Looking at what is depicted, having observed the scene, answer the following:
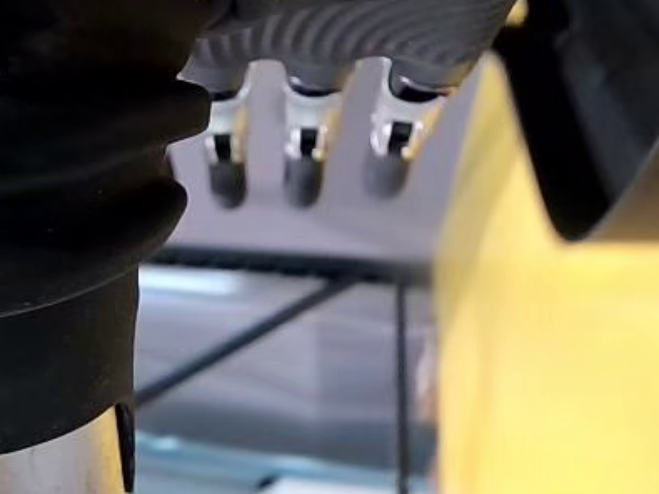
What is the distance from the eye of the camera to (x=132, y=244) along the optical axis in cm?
6.7

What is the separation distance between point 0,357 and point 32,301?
1.5cm

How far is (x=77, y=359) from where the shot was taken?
0.074m

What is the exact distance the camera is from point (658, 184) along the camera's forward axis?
0.222m

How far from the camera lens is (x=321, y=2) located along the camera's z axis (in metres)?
0.085

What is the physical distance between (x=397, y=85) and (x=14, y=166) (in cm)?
10.1

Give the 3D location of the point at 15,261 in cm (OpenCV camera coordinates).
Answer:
(-3.9, 0.2, 5.8)

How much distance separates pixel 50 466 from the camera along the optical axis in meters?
0.078

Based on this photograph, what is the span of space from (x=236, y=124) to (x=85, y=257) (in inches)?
3.67

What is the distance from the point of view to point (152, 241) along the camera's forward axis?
0.070 m

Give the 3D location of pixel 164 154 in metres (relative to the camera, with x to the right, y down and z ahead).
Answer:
(-0.025, -0.014, 0.075)

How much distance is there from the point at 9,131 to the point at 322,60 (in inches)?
2.80

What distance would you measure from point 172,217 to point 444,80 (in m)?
0.078

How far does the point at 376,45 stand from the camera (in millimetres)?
103

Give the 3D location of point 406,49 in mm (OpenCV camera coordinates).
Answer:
(15, -39, 105)

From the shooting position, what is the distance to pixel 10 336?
6.6cm

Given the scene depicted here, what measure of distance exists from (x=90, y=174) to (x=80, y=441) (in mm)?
49

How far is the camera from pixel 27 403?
7.2 cm
